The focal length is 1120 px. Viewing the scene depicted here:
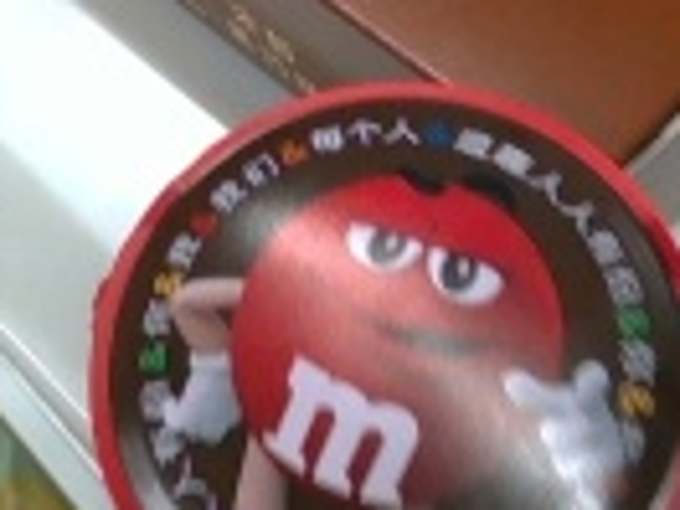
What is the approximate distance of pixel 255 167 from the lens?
0.13 meters

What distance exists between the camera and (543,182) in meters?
0.12

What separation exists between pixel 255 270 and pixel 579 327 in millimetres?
34

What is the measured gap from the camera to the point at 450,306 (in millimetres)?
118

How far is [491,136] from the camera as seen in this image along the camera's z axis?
0.408 ft

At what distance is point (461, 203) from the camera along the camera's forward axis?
122mm

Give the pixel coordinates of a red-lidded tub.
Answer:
(399, 419)

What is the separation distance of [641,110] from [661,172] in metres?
0.01

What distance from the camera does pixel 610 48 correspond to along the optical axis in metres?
0.15

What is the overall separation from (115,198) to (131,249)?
8.9 centimetres

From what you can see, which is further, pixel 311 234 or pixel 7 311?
pixel 7 311

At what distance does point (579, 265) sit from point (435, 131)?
0.02 meters

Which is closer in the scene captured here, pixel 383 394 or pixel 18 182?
pixel 383 394

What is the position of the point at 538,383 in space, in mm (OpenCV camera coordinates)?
(19, 12, 115)

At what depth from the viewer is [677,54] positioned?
5.86 inches

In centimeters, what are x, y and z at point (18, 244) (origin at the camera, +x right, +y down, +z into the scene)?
(-6.1, -0.2, 20.9)

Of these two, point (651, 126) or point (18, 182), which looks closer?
point (651, 126)

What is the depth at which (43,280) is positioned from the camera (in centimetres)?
20.6
